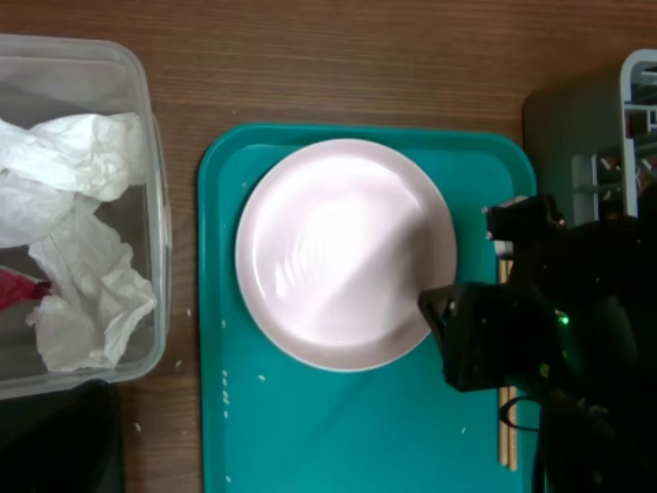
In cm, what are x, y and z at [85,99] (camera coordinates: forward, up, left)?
(30.9, 10.3, 17.0)

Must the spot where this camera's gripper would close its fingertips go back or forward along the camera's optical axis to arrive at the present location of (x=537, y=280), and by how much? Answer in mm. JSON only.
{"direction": "forward", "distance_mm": 117}

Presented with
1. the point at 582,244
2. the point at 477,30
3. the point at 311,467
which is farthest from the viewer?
the point at 477,30

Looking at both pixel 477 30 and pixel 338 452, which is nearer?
pixel 338 452

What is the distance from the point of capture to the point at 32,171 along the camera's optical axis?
0.954 ft

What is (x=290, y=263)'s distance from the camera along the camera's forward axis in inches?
14.38

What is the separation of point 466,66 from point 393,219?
0.558ft

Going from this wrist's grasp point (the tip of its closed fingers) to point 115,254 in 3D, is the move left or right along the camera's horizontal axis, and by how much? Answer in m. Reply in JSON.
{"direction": "left", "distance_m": 0.136}

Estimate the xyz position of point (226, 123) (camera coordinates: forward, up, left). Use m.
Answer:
(0.363, 0.100, 0.083)

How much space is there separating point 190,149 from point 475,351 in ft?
0.852

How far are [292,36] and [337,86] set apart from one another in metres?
0.057

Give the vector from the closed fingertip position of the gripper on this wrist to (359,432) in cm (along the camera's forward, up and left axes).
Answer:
(28.3, -12.4, -2.7)

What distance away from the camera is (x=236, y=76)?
1.200ft

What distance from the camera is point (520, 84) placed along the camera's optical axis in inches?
17.15

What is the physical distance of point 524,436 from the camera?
413 mm

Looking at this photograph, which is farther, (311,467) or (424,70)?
(424,70)

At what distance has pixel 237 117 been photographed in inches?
14.37

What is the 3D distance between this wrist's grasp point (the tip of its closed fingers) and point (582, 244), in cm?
17.9

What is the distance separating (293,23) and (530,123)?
24.1cm

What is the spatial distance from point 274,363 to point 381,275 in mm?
116

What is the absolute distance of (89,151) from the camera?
0.998 ft

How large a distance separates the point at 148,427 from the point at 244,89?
0.279 metres

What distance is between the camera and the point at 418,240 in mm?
391

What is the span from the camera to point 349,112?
0.390 m

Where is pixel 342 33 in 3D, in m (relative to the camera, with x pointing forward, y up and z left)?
(0.391, 0.188, -0.013)

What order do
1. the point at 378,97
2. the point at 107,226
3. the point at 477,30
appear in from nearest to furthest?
the point at 107,226 → the point at 378,97 → the point at 477,30
